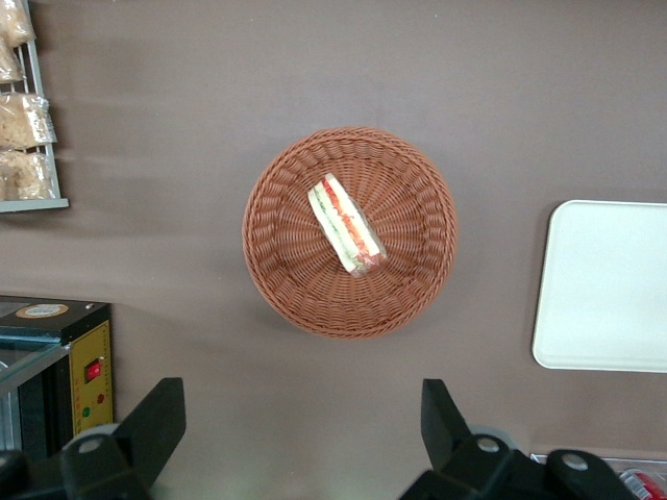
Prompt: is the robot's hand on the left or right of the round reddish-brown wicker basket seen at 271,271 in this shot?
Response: right

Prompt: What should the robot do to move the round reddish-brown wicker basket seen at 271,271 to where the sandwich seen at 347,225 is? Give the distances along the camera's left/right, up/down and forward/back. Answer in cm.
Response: 10.8 centimetres to the right, then 6.0 centimetres up, then 8.1 centimetres back

